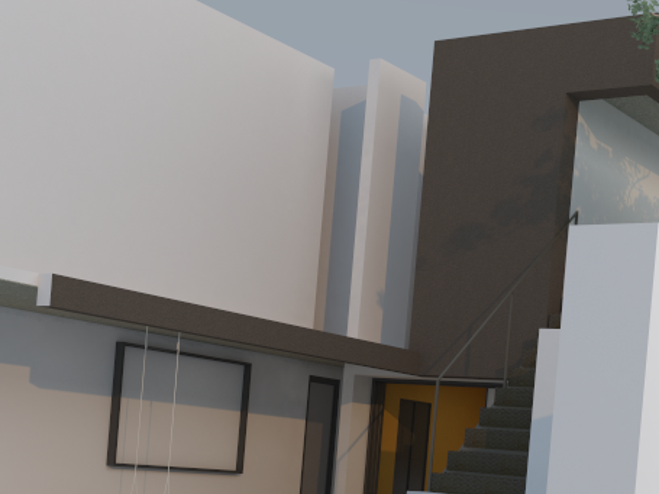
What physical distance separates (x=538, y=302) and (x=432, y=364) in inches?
57.7

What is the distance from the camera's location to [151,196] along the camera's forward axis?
553 inches

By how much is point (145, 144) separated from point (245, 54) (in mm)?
1927

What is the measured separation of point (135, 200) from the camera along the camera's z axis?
1387 centimetres

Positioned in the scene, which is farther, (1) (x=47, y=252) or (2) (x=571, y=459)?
(1) (x=47, y=252)

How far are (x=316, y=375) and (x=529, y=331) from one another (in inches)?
137

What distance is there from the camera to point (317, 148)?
53.2ft

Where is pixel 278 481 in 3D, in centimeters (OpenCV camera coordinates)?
(-63, 281, 1541)

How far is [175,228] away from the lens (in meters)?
14.3

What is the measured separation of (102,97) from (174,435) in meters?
3.55

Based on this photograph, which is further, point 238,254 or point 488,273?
point 238,254

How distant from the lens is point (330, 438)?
16276 mm

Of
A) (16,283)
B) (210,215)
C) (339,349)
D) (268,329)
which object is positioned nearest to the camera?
(16,283)

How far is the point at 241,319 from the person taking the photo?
39.8 feet

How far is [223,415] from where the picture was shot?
14.7 metres

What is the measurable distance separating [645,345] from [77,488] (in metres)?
8.31

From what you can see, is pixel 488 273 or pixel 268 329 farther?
pixel 488 273

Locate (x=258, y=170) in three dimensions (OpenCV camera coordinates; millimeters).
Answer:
(-800, -856, 15361)

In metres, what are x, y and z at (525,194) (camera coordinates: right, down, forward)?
(2.09, -0.56, 13.91)

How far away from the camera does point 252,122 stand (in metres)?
15.3

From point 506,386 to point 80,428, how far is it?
4.31m

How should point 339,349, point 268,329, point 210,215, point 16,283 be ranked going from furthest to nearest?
point 210,215 > point 339,349 > point 268,329 > point 16,283

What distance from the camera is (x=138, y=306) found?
439 inches
